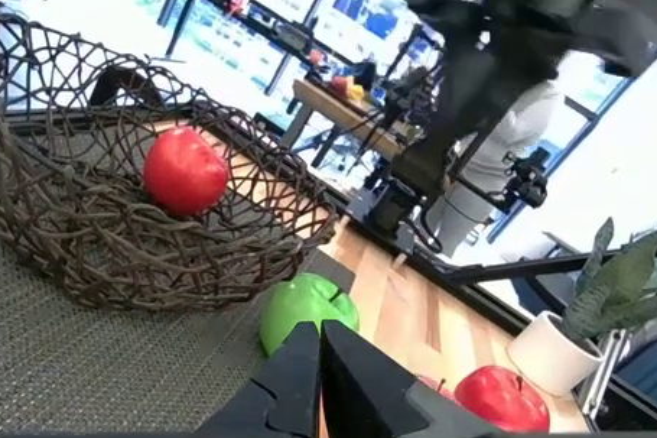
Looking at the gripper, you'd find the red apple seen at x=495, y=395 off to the right in this shot.
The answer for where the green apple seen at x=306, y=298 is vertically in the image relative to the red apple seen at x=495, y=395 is up.
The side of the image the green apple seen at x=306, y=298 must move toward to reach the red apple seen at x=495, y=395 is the right.
